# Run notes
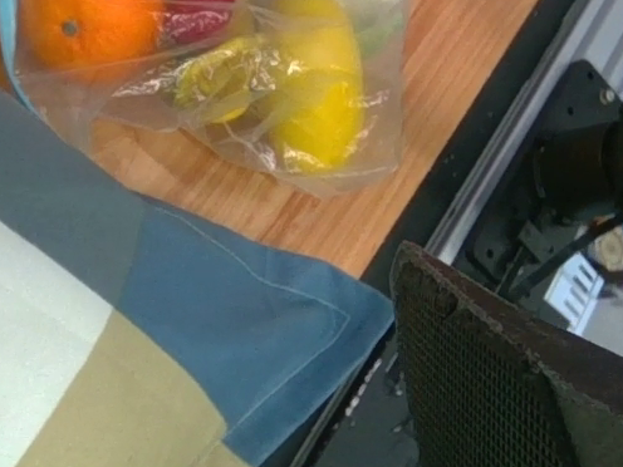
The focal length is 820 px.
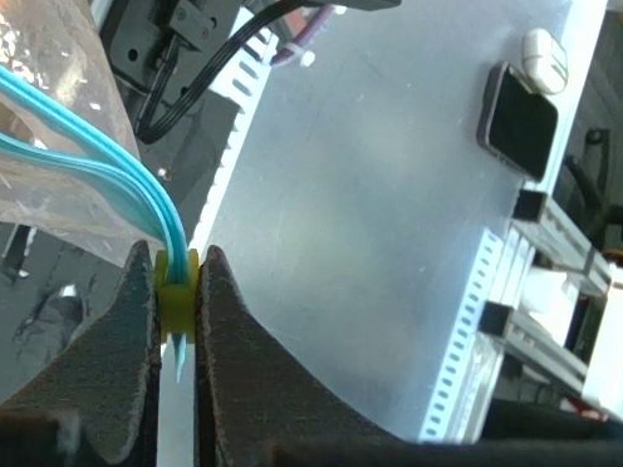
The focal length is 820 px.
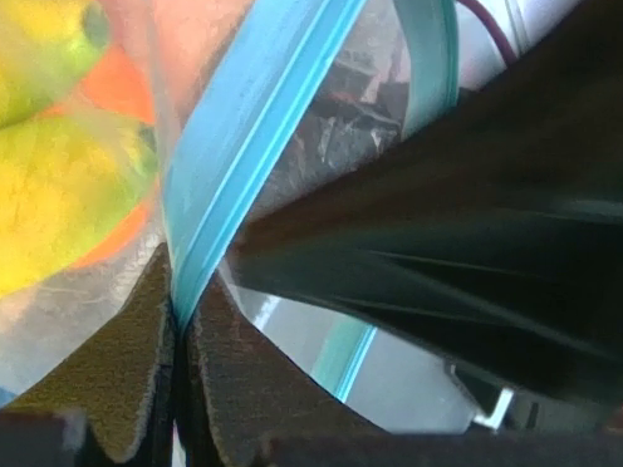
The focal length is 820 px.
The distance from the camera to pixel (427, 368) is 77.0 centimetres.
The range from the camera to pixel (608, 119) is 13.5 centimetres.
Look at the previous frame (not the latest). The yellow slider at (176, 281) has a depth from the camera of 12.8 centimetres.
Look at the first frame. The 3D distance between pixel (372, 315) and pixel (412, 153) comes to 16.8 centimetres.
